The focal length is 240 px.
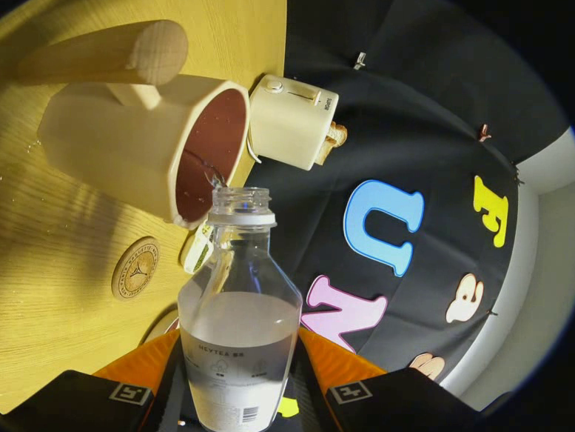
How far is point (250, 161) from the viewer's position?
25.59 inches

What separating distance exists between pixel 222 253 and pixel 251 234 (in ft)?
0.054

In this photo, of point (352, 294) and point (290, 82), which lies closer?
point (290, 82)

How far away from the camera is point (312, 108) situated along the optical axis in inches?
15.81

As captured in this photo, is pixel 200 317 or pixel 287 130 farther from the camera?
pixel 287 130

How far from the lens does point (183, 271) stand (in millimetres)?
375

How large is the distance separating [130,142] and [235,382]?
0.130 m

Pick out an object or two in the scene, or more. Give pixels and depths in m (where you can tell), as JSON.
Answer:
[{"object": "cream cup", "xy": [118, 141], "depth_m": 0.078}, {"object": "round wooden coaster", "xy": [135, 269], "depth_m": 0.222}, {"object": "clear bottle", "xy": [240, 322]}, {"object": "wooden handle", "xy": [111, 52]}]

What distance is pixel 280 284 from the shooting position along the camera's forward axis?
10.4 cm

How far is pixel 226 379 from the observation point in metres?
0.085

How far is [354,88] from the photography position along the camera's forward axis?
89.8cm

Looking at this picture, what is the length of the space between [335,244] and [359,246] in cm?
8.3

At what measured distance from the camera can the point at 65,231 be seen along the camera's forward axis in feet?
0.406

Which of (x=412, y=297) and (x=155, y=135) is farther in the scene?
(x=412, y=297)

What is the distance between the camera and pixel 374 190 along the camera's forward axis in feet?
2.655

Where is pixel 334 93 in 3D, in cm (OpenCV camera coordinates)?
(10.4, -27.4, 41.7)

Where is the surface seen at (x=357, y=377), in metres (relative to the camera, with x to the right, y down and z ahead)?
(0.034, 0.077, 0.079)

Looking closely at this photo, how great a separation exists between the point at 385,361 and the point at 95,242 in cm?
97.6
